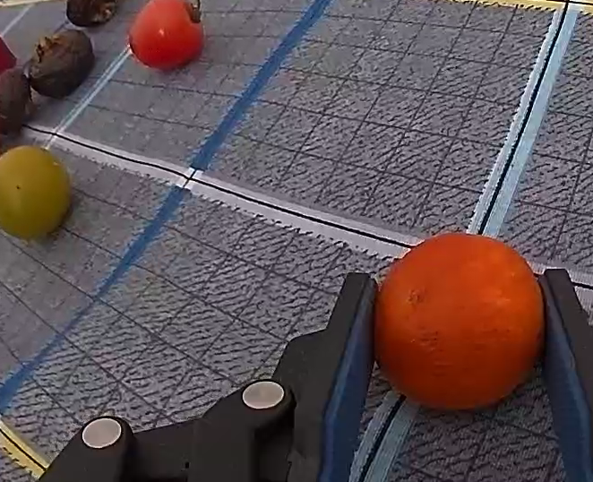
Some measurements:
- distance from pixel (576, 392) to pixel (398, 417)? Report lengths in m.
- 0.054 meters
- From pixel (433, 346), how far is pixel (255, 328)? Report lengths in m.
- 0.062 meters
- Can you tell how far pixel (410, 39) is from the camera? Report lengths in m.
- 0.190 meters
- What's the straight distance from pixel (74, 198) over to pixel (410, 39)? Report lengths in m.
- 0.149 meters
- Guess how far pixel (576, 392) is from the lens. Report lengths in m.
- 0.075 meters
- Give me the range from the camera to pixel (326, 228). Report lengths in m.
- 0.159 meters
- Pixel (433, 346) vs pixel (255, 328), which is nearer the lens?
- pixel (433, 346)
